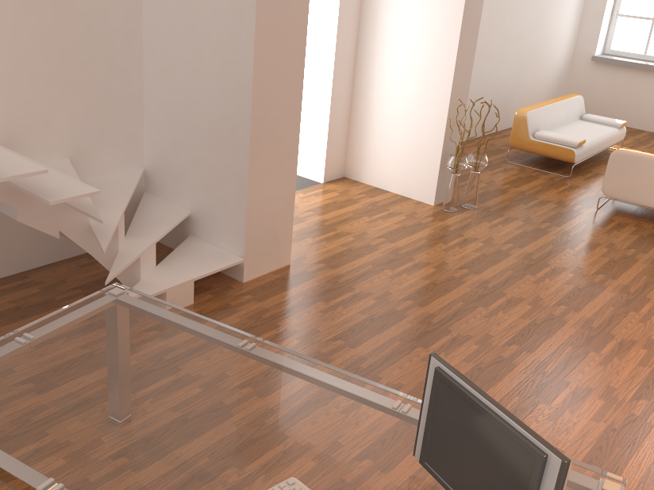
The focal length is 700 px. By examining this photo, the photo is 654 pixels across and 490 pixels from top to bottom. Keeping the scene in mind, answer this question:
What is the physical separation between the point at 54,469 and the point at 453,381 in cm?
121

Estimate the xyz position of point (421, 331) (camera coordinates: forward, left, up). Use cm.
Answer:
(459, -61, -56)

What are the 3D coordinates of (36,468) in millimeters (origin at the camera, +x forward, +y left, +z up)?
(2096, 867, -668)

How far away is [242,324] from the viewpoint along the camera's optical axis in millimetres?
4467

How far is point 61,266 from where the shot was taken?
5.00 m

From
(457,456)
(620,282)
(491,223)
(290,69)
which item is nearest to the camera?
(457,456)

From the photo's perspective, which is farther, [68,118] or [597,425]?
[68,118]

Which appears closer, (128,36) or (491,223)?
(128,36)

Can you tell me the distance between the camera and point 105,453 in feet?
7.16

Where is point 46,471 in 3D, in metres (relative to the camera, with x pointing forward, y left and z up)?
(2.09, 0.83, -0.67)

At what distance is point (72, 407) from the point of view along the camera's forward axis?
2374 millimetres

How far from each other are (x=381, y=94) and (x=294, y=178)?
2.27 m

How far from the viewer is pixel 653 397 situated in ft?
13.5

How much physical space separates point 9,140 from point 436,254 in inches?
130

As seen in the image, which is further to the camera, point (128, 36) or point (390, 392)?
point (128, 36)

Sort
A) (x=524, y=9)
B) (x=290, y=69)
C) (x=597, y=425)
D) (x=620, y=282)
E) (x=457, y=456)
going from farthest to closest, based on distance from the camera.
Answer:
(x=524, y=9), (x=620, y=282), (x=290, y=69), (x=597, y=425), (x=457, y=456)

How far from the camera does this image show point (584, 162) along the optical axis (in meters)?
8.95

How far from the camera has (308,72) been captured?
7038mm

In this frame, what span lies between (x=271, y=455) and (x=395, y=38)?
525 cm

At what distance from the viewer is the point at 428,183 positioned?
6882mm

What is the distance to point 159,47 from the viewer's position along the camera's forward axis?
4938mm

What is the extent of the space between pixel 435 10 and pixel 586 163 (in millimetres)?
3606

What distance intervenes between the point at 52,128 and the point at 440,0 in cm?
358
